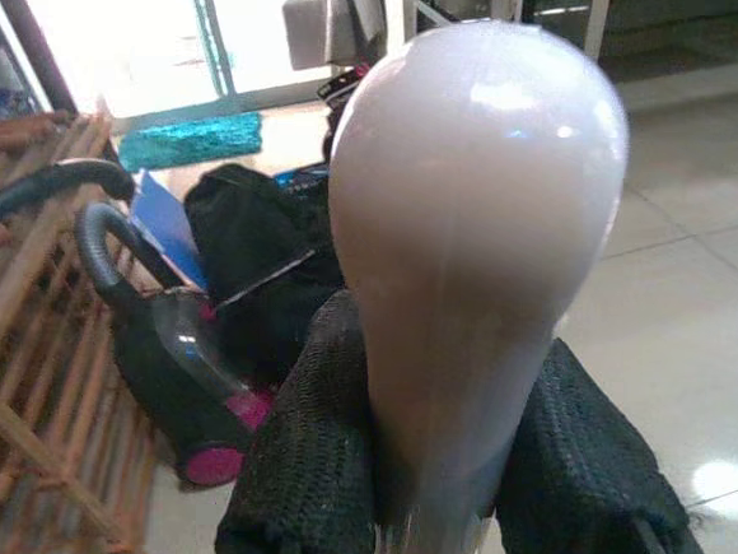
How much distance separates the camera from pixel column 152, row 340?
0.717 m
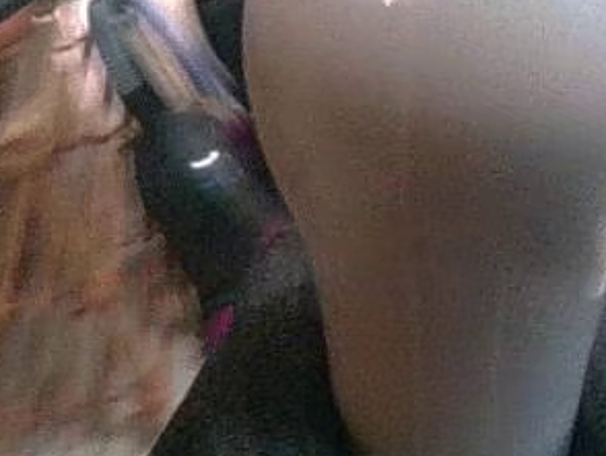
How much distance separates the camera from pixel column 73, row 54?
0.850 m
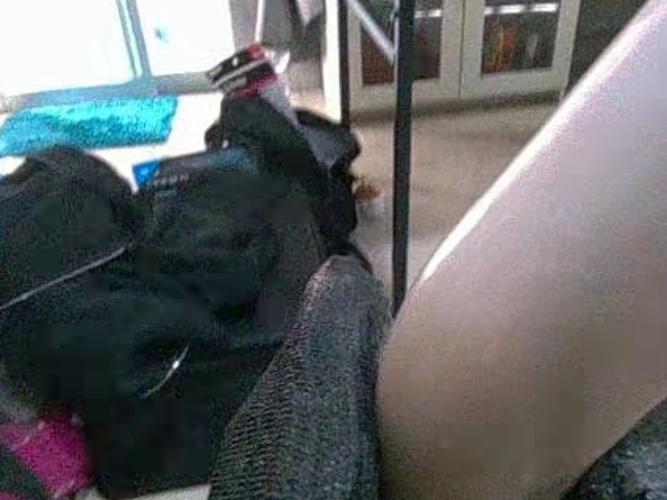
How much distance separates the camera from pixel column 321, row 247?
0.897 m
